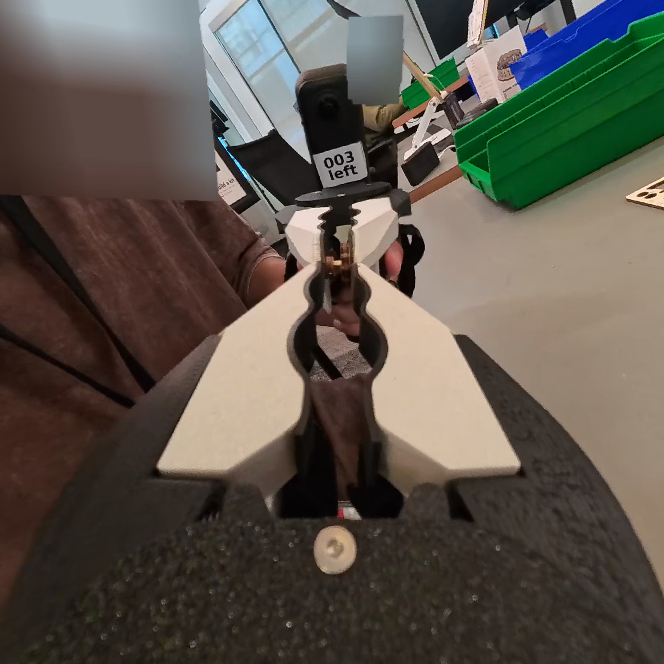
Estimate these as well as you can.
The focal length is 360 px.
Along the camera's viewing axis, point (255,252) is 15.7 in out.
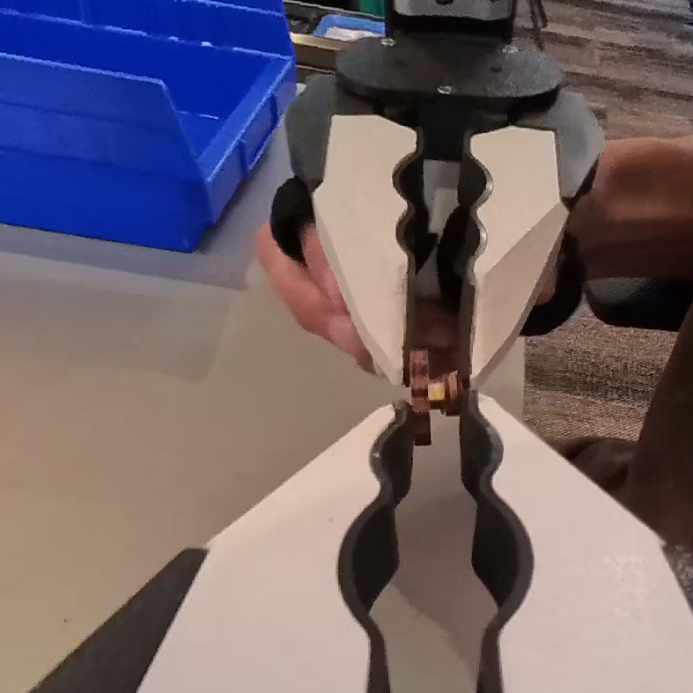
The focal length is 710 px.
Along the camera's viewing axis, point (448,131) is 9.2 in out.
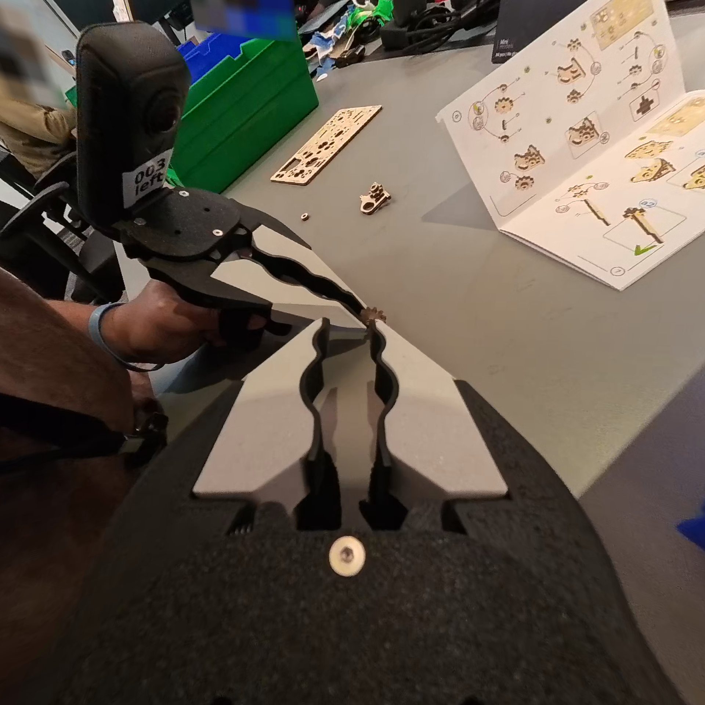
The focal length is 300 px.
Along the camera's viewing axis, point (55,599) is 6.8 in out.
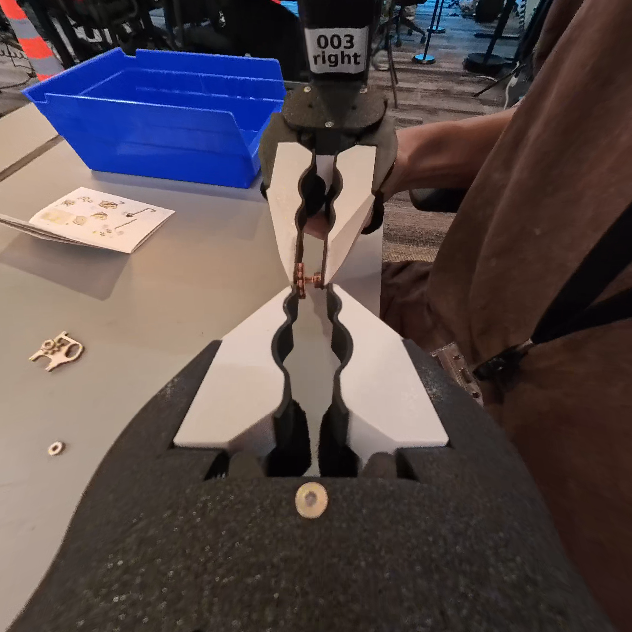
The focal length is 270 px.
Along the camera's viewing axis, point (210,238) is 13.3 in out.
